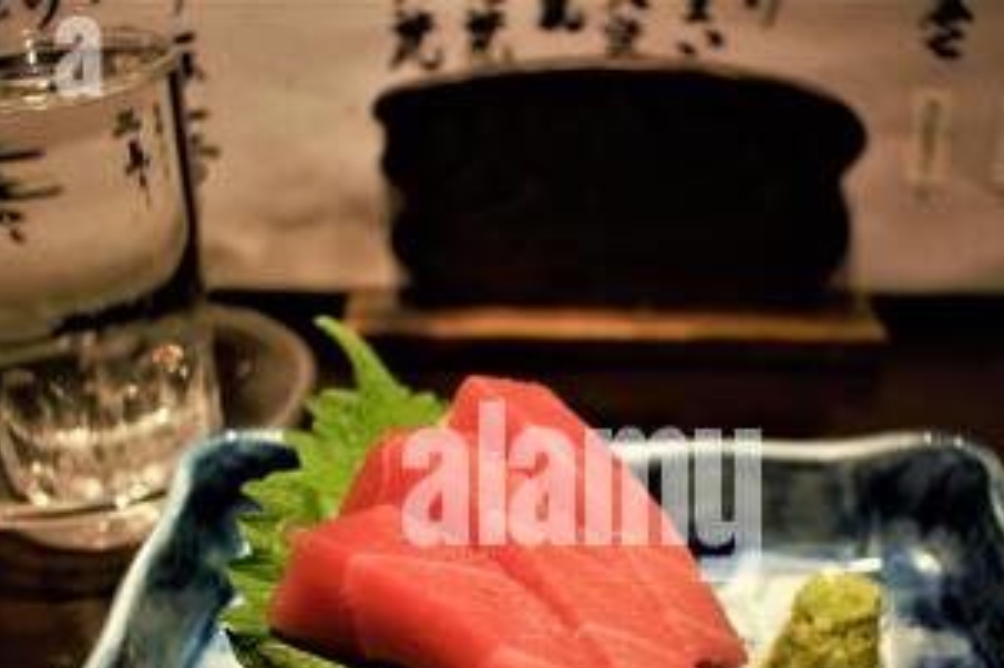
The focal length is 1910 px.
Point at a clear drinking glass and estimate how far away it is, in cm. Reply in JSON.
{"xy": [64, 250], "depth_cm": 35.4}
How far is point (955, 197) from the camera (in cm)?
43.0
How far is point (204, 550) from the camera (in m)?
0.341
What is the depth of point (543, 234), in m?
0.427
